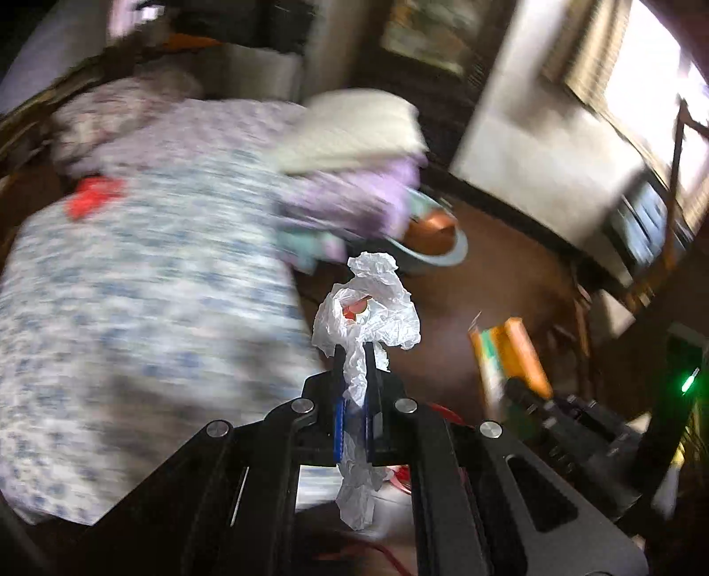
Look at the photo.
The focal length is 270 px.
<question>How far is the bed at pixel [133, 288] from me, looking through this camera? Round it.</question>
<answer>0.21 m</answer>
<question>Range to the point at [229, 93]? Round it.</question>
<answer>1.29 m</answer>
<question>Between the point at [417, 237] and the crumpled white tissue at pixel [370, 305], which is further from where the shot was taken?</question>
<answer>the point at [417, 237]</answer>
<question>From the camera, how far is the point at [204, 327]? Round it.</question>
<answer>0.21 m</answer>
